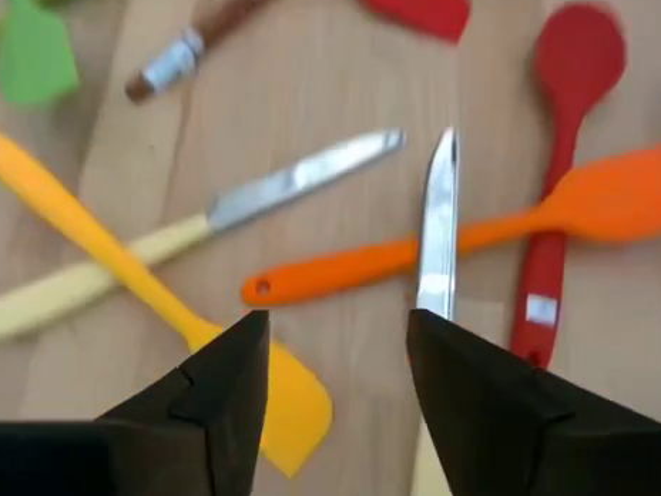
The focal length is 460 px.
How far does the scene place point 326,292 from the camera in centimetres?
21.5

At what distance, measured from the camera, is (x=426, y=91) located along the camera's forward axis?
0.252 meters

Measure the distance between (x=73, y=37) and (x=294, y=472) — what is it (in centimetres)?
26.4

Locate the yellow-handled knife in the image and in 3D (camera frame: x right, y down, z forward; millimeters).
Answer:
(438, 234), at (48, -6, 211)

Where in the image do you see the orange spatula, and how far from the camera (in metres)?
(505, 224), 0.212 metres

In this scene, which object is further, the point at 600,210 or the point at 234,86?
the point at 234,86

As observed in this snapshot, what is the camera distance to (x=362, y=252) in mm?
212

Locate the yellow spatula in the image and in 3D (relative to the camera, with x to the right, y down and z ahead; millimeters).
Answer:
[164, 300], at (-74, 23, 198)

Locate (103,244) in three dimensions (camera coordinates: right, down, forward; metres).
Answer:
(-0.103, -0.002, 0.201)

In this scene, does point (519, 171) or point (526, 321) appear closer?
point (526, 321)

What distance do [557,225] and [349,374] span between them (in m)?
0.112

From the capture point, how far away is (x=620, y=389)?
0.208 metres

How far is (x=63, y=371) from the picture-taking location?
0.200 meters

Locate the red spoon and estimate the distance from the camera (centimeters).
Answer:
(561, 160), 22.9 centimeters

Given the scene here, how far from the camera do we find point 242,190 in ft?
0.742

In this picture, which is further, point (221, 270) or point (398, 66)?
point (398, 66)

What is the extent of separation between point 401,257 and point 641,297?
0.113m

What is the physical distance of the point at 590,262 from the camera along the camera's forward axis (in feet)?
0.741

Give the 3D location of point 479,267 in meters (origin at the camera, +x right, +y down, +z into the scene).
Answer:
(0.069, 0.009, 0.223)

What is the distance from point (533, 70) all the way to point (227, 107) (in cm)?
16.7

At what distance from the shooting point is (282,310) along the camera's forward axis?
8.37 inches
